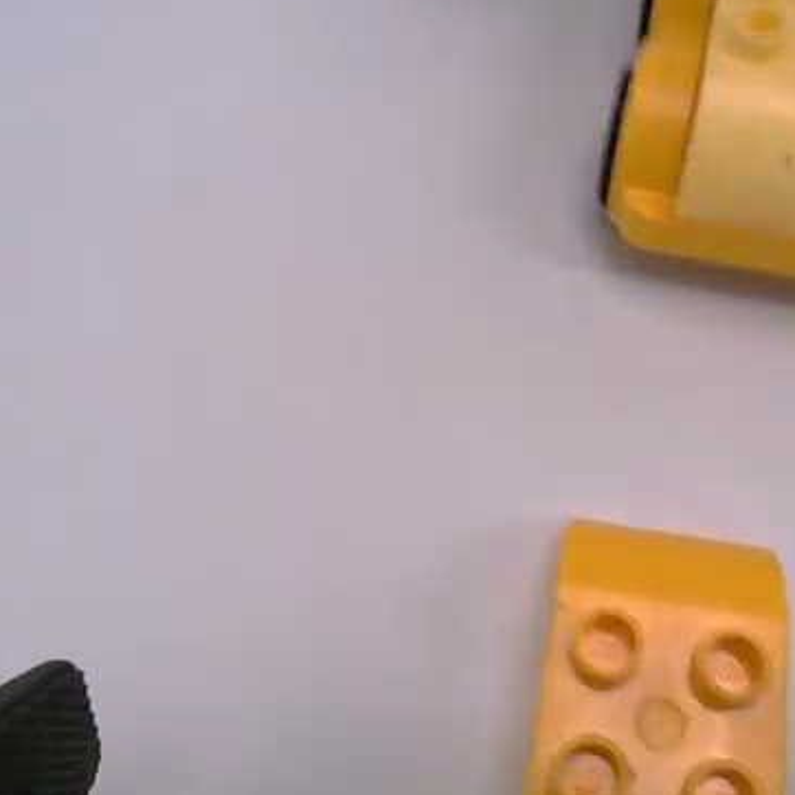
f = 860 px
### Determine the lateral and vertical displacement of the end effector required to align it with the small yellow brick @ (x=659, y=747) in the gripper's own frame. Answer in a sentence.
Move the gripper 19mm right and 13mm down.

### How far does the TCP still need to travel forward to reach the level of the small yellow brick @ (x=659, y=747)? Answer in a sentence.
The small yellow brick @ (x=659, y=747) is 6mm ahead.

